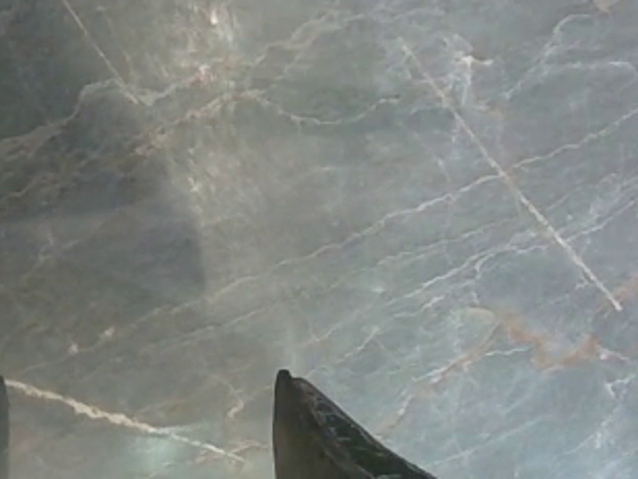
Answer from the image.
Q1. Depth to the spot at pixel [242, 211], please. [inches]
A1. About 6.2 inches

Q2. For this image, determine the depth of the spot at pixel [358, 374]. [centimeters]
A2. About 18.9 centimeters

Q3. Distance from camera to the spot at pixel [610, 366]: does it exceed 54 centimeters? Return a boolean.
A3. False

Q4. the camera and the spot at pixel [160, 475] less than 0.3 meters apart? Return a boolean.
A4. True

